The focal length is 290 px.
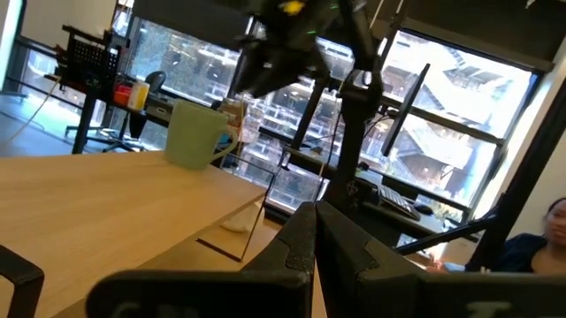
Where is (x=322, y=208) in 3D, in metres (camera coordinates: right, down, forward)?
(0.013, 0.016, 0.098)

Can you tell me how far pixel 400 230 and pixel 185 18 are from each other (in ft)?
10.759

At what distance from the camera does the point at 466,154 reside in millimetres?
3184

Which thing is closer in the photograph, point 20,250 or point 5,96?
point 20,250

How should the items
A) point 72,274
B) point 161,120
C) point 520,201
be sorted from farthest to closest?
1. point 161,120
2. point 520,201
3. point 72,274

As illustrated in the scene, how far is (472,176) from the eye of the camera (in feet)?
10.494

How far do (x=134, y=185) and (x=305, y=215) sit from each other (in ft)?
0.963

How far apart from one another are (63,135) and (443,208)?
4479 millimetres

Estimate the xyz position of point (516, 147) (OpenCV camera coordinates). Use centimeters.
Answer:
(240.2, -15.6, 295.3)

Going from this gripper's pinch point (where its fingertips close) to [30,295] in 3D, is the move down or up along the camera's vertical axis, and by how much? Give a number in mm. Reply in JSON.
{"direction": "down", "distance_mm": 39}

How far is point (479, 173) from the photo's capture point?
3183 mm

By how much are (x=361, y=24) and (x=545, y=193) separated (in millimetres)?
2804

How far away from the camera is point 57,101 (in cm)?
358.2

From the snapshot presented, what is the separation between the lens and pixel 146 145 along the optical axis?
10.910 ft

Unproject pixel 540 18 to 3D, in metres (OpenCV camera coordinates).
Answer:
(2.521, -1.416, 2.807)

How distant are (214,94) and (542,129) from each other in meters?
3.206

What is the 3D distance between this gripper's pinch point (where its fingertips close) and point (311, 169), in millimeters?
1240

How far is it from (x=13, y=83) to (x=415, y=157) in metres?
5.114

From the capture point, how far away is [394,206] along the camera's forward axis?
4.120ft

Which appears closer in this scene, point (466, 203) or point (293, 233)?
point (293, 233)

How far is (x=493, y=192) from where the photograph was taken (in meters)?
3.064

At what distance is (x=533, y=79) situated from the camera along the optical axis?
2.988 metres

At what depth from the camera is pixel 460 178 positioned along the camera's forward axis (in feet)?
10.576

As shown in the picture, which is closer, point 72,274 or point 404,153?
point 72,274

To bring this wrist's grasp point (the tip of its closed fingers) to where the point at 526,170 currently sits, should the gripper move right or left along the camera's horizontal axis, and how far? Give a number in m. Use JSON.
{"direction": "right", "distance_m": 0.555}

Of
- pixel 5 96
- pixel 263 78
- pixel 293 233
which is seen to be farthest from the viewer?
pixel 5 96

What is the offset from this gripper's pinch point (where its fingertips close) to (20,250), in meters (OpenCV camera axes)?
(-0.174, 0.036, 0.066)
